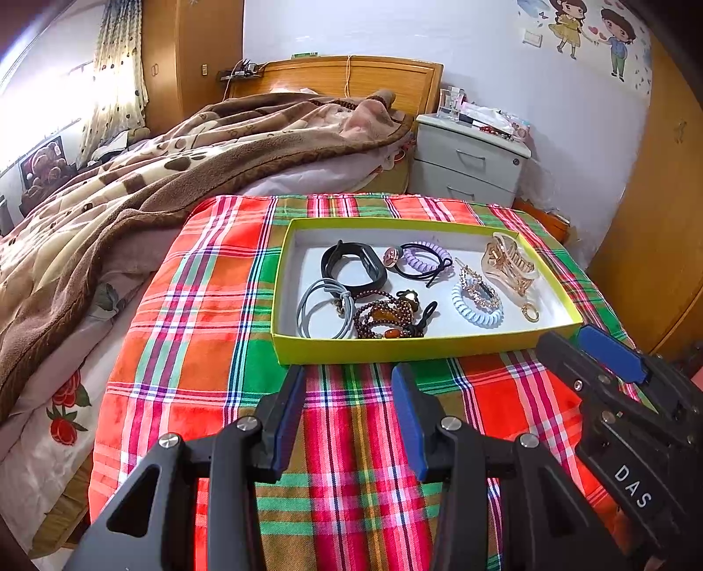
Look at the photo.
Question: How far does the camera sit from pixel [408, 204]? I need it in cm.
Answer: About 36.3 centimeters

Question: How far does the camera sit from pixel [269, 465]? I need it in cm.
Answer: About 6.4 centimeters

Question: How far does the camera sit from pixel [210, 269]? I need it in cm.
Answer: About 24.9 centimeters

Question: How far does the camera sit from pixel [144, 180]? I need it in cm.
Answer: About 53.5 centimeters

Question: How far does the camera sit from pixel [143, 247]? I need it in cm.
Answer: About 33.9 centimeters

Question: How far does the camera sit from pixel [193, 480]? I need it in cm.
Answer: About 6.1 centimeters

